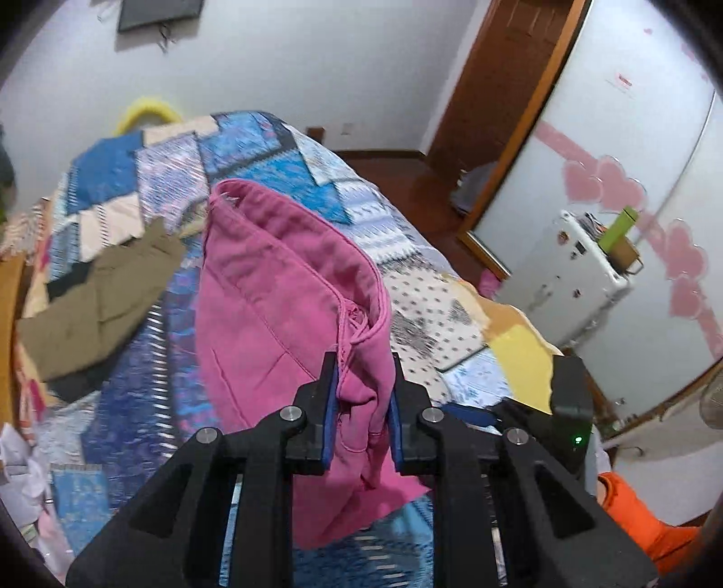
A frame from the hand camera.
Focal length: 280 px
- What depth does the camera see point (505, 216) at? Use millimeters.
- Estimated at 1271 millimeters.
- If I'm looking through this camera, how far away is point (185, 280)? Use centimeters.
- Maybe 29.3 centimeters.
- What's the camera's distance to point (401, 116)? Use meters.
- The depth is 1.856 meters.
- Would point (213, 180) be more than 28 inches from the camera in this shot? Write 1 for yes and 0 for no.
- 0
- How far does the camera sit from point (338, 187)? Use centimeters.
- Its depth is about 55.9 centimeters.
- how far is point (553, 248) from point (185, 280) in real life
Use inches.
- I'd say 41.7 inches.
